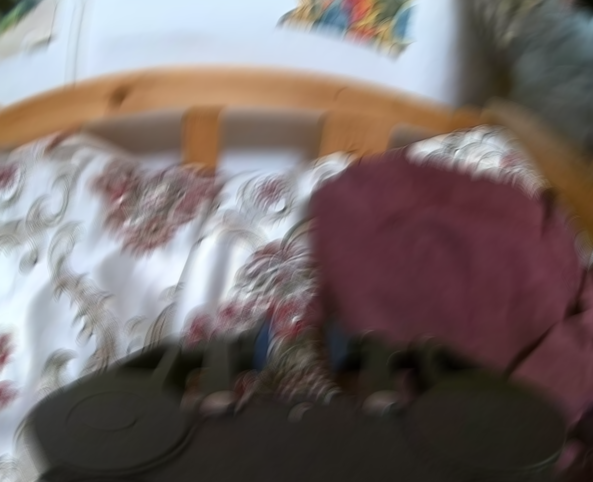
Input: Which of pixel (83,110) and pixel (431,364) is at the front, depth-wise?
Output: pixel (431,364)
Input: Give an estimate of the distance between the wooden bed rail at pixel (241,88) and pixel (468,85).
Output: about 516 millimetres
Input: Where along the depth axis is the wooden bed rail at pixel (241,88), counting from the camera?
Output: about 291 millimetres
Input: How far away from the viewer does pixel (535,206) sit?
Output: about 272 millimetres
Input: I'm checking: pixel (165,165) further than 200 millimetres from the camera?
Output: yes
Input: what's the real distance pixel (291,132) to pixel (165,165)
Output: about 180 millimetres
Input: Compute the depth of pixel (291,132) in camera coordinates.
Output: about 369 millimetres
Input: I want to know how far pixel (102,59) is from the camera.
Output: about 237 millimetres
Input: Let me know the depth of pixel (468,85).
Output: about 454 millimetres
